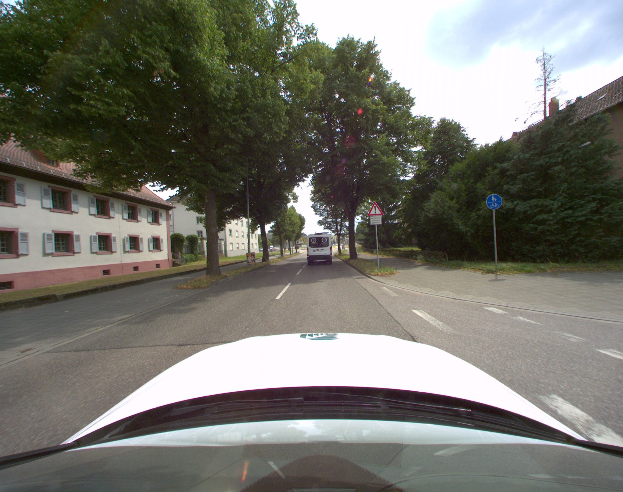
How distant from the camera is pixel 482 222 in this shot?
11.5 m

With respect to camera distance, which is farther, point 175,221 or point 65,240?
point 175,221

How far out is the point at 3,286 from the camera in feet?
43.5

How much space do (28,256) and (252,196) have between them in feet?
48.1

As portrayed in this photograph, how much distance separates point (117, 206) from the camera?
69.0ft

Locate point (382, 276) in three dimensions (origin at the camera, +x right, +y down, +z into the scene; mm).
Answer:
(2980, 1415, 10376)

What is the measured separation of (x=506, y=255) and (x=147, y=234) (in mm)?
30333

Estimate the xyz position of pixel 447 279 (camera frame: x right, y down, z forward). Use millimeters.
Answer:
(4860, 1285, 8593)

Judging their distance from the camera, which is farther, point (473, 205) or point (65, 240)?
point (65, 240)

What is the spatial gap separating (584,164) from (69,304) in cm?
1932

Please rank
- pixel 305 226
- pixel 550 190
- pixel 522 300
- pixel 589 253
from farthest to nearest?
pixel 305 226 → pixel 550 190 → pixel 589 253 → pixel 522 300

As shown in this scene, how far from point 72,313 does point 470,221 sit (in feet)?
51.4

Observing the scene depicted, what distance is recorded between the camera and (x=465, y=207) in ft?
49.3

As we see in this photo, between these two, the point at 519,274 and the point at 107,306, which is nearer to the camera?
the point at 107,306

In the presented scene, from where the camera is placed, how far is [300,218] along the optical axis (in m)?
54.1

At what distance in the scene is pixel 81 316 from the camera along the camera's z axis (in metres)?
5.91

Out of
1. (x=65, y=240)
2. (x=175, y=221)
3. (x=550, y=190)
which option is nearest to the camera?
(x=550, y=190)

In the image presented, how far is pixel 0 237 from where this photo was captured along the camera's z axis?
13350mm

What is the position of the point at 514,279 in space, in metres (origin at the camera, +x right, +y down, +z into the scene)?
(6.60, 1.15, 7.73)

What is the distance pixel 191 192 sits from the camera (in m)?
10.7

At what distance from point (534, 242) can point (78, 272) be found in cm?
2858

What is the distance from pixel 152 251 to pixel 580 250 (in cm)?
3233

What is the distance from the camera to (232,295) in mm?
7869
